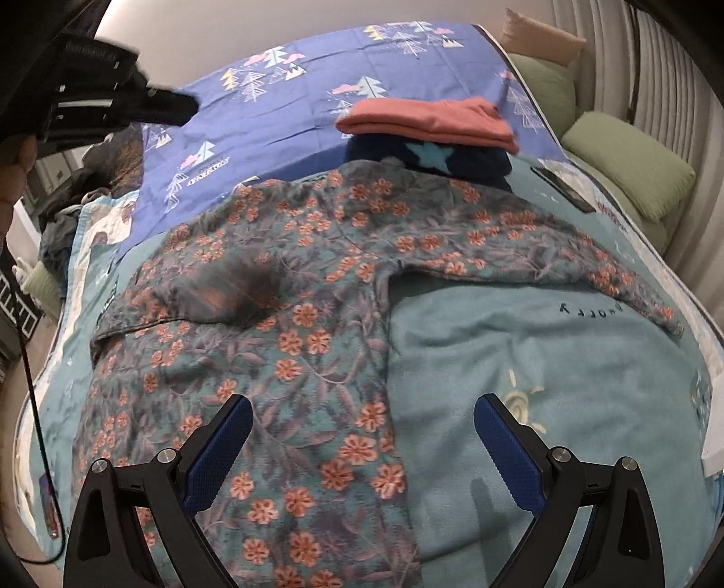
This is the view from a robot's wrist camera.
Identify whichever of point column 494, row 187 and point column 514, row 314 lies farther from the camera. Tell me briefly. I'd go with point column 494, row 187.
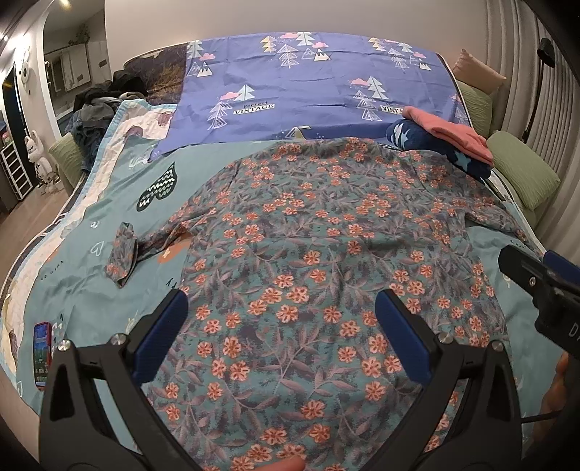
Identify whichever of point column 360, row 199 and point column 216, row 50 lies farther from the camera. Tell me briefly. I'd go with point column 216, row 50.
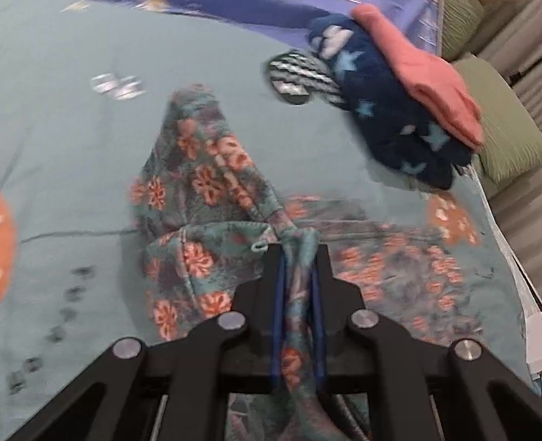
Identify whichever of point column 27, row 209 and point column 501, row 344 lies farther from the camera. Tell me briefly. I'd go with point column 501, row 344.
